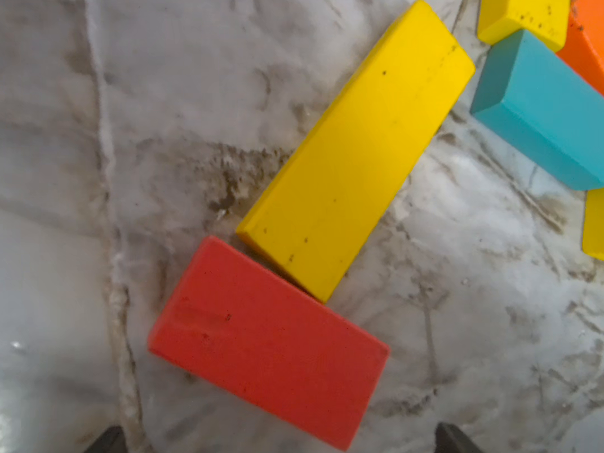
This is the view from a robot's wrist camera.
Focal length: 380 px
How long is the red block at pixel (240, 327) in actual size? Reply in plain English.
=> Lengthwise, the red block at pixel (240, 327) comes in at around 6.0 centimeters.
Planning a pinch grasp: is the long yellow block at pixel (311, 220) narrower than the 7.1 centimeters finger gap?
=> yes
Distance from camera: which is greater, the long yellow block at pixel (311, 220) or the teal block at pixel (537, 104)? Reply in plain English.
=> Given the long yellow block at pixel (311, 220) and the teal block at pixel (537, 104), the farther one from the lens is the teal block.
